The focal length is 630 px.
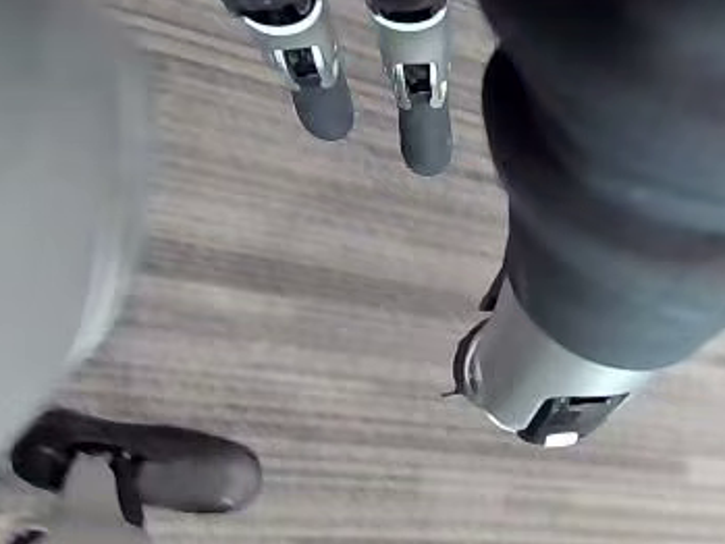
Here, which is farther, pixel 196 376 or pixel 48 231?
pixel 196 376

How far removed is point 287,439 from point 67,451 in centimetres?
17.0

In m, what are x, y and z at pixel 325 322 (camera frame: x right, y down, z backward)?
(-0.031, 0.047, -0.599)

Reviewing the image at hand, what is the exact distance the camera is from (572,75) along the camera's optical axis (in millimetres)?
55

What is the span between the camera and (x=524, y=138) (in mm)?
68

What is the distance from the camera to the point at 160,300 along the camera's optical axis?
1.891 feet

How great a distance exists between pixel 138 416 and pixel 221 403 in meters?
0.064

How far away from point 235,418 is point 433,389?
0.181 m

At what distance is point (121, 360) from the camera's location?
0.579 metres

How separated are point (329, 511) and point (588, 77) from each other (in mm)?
624

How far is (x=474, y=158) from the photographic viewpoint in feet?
1.957

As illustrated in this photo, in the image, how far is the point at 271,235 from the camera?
58.1cm

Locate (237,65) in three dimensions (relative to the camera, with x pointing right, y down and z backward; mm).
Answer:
(-101, -175, -557)

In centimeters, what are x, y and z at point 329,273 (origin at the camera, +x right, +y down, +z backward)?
(-2.8, 0.1, -59.3)

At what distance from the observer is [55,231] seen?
5.58 inches

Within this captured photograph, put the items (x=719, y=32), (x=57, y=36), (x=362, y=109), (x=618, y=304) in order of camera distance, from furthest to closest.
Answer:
1. (x=362, y=109)
2. (x=57, y=36)
3. (x=618, y=304)
4. (x=719, y=32)

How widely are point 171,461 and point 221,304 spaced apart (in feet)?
0.459

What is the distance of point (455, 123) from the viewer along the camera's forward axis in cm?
59.0

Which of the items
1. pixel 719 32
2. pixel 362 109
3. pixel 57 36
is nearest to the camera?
pixel 719 32

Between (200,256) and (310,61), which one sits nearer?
(310,61)

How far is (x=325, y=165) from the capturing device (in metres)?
0.578

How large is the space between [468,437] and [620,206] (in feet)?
2.007

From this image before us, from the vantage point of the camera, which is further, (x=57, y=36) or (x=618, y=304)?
(x=57, y=36)
